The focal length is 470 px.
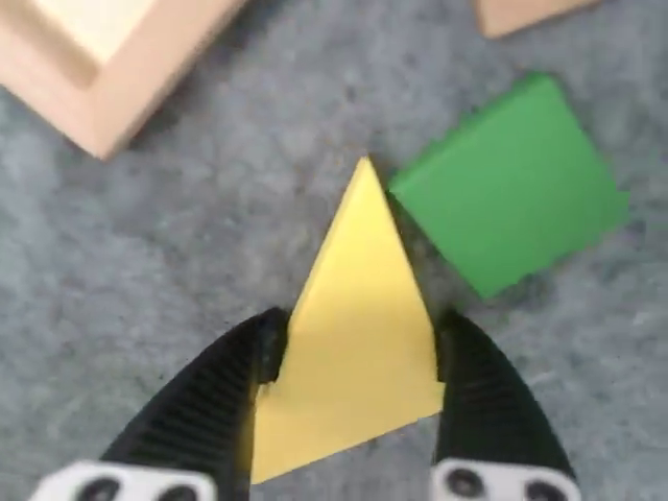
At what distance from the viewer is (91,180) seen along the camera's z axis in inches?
4.00

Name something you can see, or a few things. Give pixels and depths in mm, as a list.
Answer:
- green square (510, 188): 94 mm

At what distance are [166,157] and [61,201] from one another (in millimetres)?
27

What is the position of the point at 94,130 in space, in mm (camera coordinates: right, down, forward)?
(-47, -23, 90)

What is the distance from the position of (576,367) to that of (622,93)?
0.228 feet

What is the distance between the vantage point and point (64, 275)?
0.365 ft

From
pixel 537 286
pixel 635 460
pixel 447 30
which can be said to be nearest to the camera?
pixel 447 30

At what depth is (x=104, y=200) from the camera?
10.4 centimetres

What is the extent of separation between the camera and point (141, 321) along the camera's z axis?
0.117 meters

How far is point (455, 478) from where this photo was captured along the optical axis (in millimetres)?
74

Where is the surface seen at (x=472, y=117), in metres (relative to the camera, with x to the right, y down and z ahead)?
(0.026, -0.027, 0.095)

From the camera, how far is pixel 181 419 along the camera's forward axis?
8.6cm

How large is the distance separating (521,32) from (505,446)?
7.5 centimetres

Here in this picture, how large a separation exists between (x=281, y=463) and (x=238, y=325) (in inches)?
1.90

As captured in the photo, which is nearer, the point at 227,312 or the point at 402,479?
the point at 227,312

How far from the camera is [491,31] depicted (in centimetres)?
8.5

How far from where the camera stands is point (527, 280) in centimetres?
11.3

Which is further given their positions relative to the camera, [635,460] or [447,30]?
[635,460]
